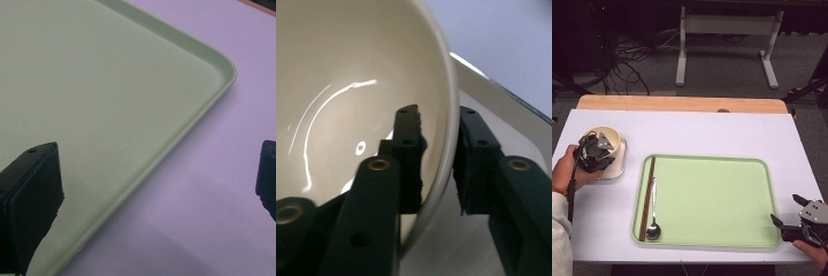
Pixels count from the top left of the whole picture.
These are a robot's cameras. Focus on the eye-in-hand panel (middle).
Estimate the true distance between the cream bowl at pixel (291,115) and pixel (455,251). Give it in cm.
11.9 centimetres or so.
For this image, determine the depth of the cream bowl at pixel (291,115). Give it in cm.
Somewhere near 14.8 centimetres.
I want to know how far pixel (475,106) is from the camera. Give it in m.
Close to 0.134 metres.
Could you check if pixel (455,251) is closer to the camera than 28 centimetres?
Yes
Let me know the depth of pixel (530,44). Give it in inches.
It's roughly 5.3 inches from the lens.
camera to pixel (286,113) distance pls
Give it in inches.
5.8 inches or so.
